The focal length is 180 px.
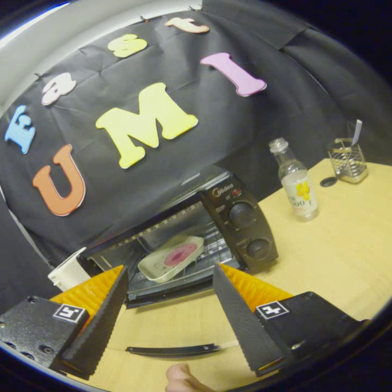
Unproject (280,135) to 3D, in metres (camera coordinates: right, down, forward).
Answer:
(0.342, -0.266, 0.602)

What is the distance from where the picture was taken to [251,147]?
61.2 centimetres

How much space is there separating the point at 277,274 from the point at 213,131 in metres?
0.544

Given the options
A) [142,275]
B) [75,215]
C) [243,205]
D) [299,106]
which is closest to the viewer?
[243,205]

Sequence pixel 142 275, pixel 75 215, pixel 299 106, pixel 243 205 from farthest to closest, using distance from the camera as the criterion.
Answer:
pixel 75 215 → pixel 299 106 → pixel 142 275 → pixel 243 205

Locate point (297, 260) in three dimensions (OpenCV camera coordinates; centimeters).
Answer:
(18.7, 12.6, 25.9)

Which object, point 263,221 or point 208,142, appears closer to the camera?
point 263,221

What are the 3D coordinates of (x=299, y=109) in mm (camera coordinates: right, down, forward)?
(464, -413, 578)

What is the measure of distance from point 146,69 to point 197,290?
0.884 m

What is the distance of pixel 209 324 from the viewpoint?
0.215 metres

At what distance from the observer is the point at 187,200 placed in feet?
0.843

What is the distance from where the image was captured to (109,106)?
1.902 ft

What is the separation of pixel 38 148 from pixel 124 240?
2.637ft

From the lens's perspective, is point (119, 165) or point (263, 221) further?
point (119, 165)

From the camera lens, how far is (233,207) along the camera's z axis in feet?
0.817

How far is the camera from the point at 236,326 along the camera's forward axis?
8.0 cm

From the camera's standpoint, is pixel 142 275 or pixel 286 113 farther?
pixel 286 113

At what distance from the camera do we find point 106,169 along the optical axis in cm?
62.6

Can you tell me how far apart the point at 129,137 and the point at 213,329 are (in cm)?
70.1

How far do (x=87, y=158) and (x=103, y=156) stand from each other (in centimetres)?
8.4

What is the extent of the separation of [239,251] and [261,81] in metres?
0.737

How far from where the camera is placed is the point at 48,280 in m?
0.633

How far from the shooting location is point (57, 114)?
1.837ft
